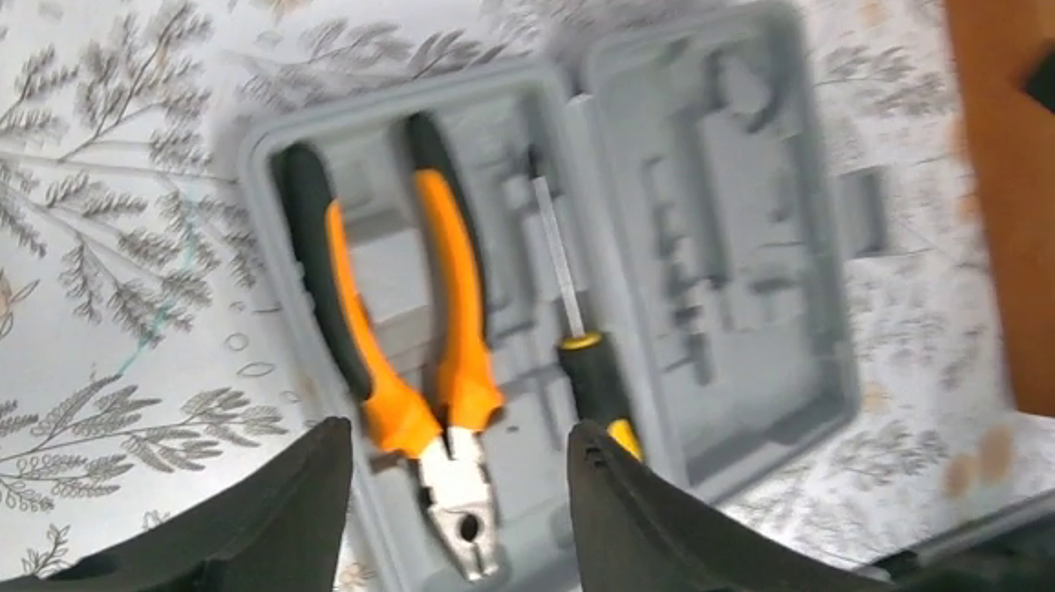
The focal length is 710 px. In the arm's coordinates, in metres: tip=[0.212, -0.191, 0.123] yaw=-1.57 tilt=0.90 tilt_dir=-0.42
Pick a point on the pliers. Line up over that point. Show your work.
Pliers: pixel (403, 424)
Going straight down, the gripper lands at: (330, 379)
Gap right in the image ≈ 0.023 m
Gap up in the image ≈ -0.015 m
Image right, in the arm's axes = (cos(yaw), sin(yaw)) = (cos(-1.57), sin(-1.57)) = (0.001, -1.000)
Image up, in the arm's axes = (-sin(yaw), cos(yaw)) = (1.000, 0.001)
Move = gap right * image right + gap up * image up = 0.023 * (0.001, -1.000) + (-0.015) * (1.000, 0.001) = (-0.015, -0.023) m
Goal = tip + move = (0.212, -0.191) + (-0.015, -0.023) = (0.197, -0.214) m
Distance to move = sqrt((-0.015)^2 + (-0.023)^2) = 0.027 m
Lined up to begin with (within 0.02 m)? 0.027 >= 0.02, so no
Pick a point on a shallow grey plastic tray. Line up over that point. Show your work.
Shallow grey plastic tray: pixel (728, 232)
Going straight down, the gripper lands at: (330, 379)
Gap right in the image ≈ 0.174 m
Gap up in the image ≈ 0.054 m
Image right, in the arm's axes = (cos(yaw), sin(yaw)) = (cos(-1.57), sin(-1.57)) = (0.001, -1.000)
Image up, in the arm's axes = (-sin(yaw), cos(yaw)) = (1.000, 0.001)
Move = gap right * image right + gap up * image up = 0.174 * (0.001, -1.000) + 0.054 * (1.000, 0.001) = (0.054, -0.174) m
Goal = tip + move = (0.212, -0.191) + (0.054, -0.174) = (0.266, -0.365) m
Distance to move = sqrt(0.054^2 + (-0.174)^2) = 0.182 m
Lined up to begin with (within 0.02 m)? 0.182 >= 0.02, so no
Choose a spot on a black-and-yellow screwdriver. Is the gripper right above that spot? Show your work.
Black-and-yellow screwdriver: pixel (589, 366)
Going straight down, the gripper lands at: (330, 379)
Gap right in the image ≈ 0.099 m
Gap up in the image ≈ 0.000 m
Image right, in the arm's axes = (cos(yaw), sin(yaw)) = (cos(-1.57), sin(-1.57)) = (0.001, -1.000)
Image up, in the arm's axes = (-sin(yaw), cos(yaw)) = (1.000, 0.001)
Move = gap right * image right + gap up * image up = 0.099 * (0.001, -1.000) + 0.000 * (1.000, 0.001) = (0.000, -0.099) m
Goal = tip + move = (0.212, -0.191) + (0.000, -0.099) = (0.212, -0.290) m
Distance to move = sqrt(0.000^2 + (-0.099)^2) = 0.099 m
Lined up (within 0.02 m)? 0.099 >= 0.02, so no
